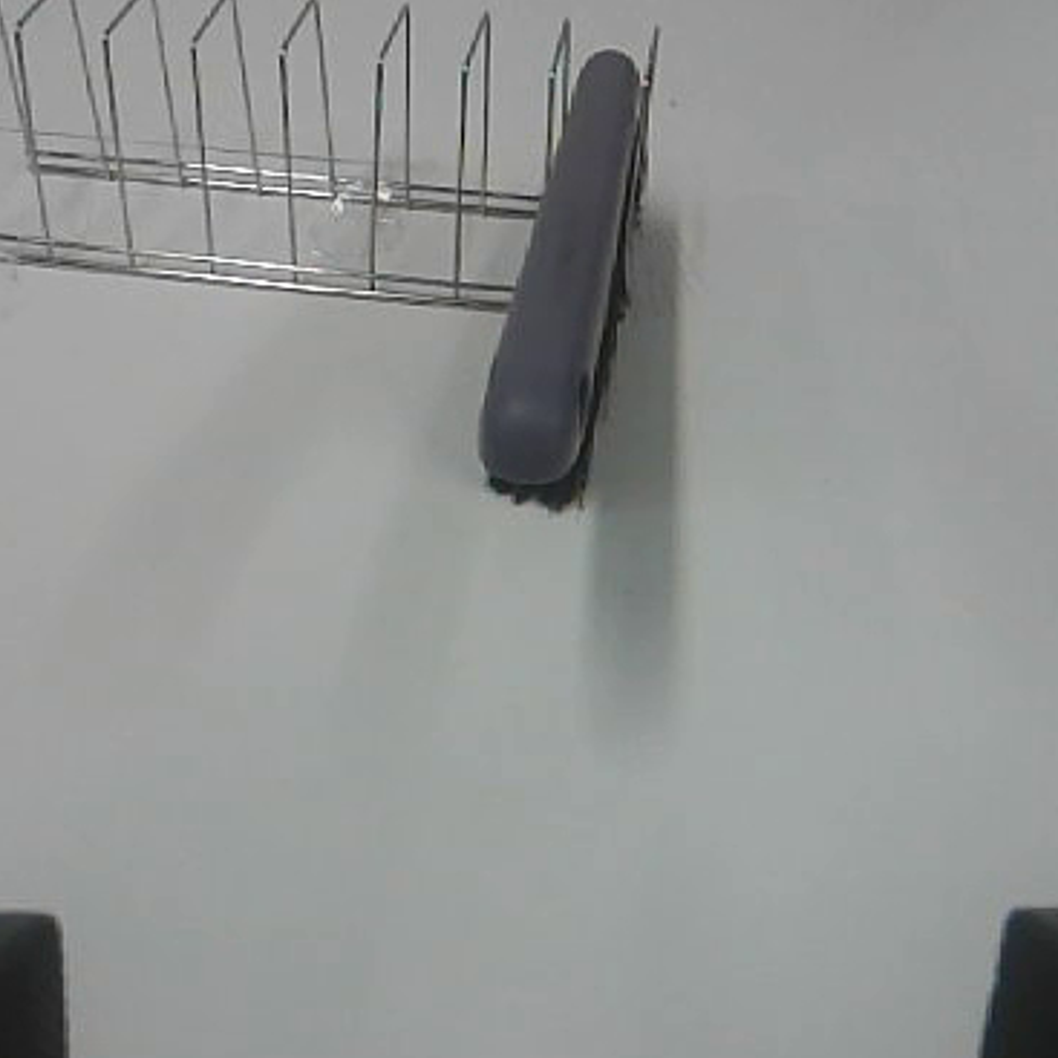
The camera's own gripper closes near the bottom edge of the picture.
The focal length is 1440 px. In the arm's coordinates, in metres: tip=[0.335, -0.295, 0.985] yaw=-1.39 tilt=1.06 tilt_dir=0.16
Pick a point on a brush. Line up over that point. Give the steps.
Brush: at (560, 286)
Where the gripper would land: below the image
Offset right in the image ≈ 0.028 m
Offset up in the image ≈ 0.352 m
Image right, in the arm's axes = (cos(yaw), sin(yaw)) = (cos(-1.39), sin(-1.39)) = (0.180, -0.984)
Image up, in the arm's axes = (-sin(yaw), cos(yaw)) = (0.984, 0.180)
Move = offset right × image right + offset up × image up = 0.028 × (0.180, -0.984) + 0.352 × (0.984, 0.180) = (0.351, 0.036) m
New position = tip + move = (0.335, -0.295) + (0.351, 0.036) = (0.686, -0.259) m
Distance to move = √(0.351² + 0.036²) = 0.353 m
Lined up before moving (within 0.02 m)? 0.353 ≥ 0.02, so no
